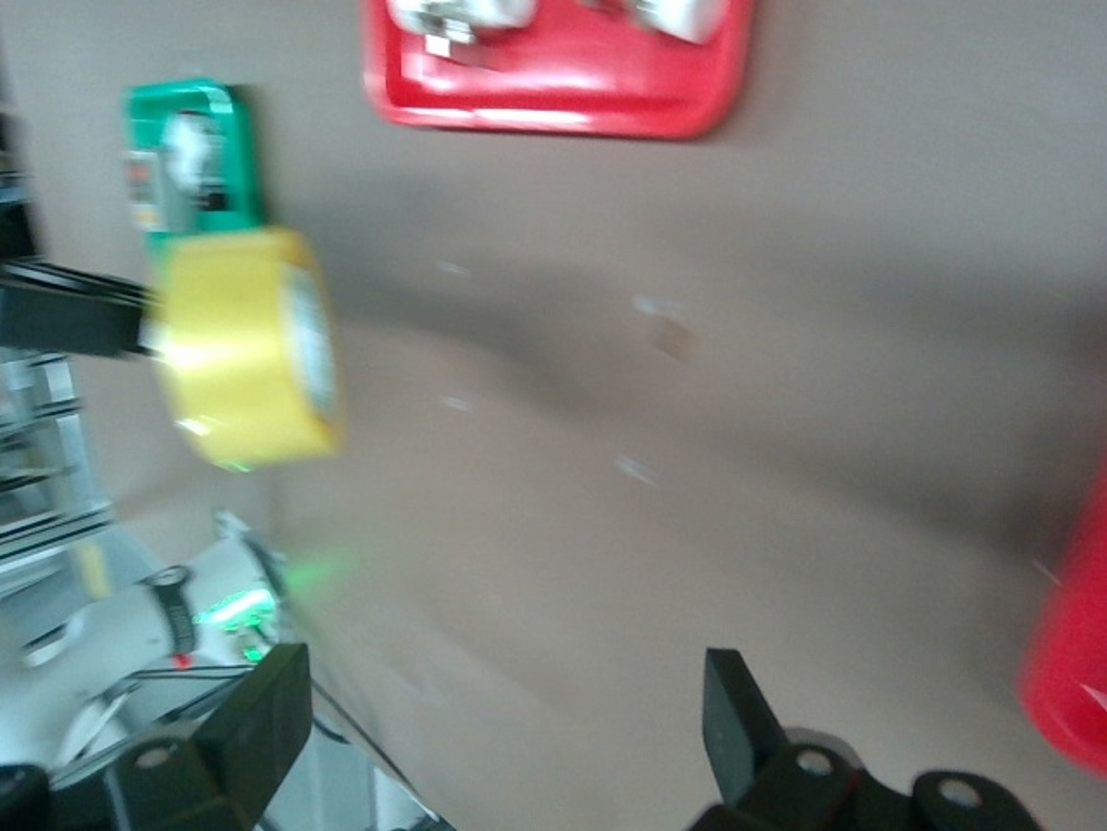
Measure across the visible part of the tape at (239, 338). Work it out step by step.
Actual size ≈ 12.9 cm
Opposite edges: (227, 234), (257, 464)
Size in the image = √((257 - 227)² + (464 - 234)²) = 232 px
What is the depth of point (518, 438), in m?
0.607
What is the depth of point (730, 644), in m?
0.517
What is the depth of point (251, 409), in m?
0.349
